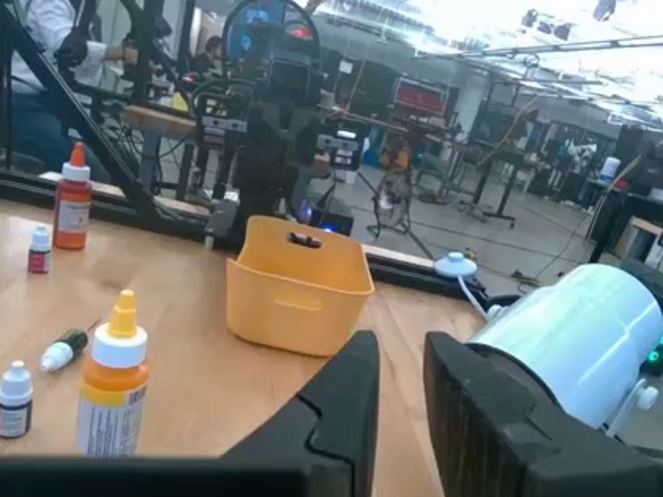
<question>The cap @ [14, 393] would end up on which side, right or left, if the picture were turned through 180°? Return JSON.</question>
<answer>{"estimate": "right"}</answer>
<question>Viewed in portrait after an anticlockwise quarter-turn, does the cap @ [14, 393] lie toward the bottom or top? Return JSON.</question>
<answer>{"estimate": "bottom"}</answer>
